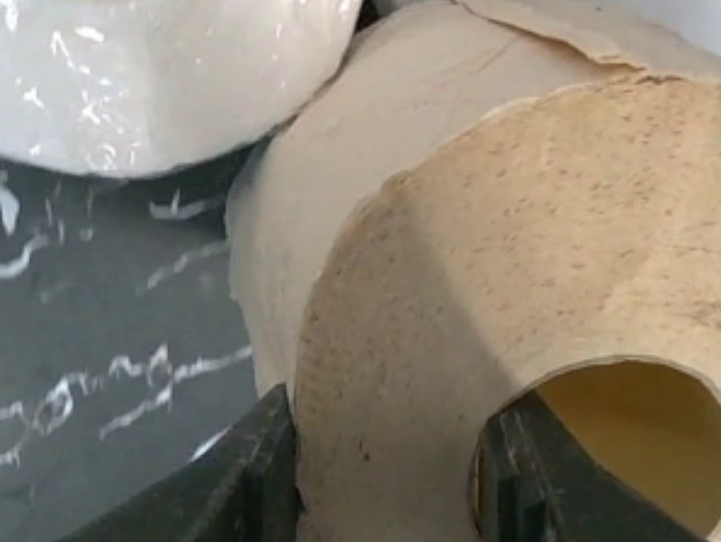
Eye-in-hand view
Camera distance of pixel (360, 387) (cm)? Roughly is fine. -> Looks like 12 centimetres.
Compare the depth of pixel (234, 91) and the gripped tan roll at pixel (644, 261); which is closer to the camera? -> That would be the gripped tan roll at pixel (644, 261).
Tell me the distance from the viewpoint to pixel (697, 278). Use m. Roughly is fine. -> I'd estimate 0.12 metres.
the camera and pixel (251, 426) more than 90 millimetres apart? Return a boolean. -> true
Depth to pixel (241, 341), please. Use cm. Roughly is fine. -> 31 centimetres from the camera.
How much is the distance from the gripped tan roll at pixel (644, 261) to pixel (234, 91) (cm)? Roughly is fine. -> They're about 9 centimetres apart.
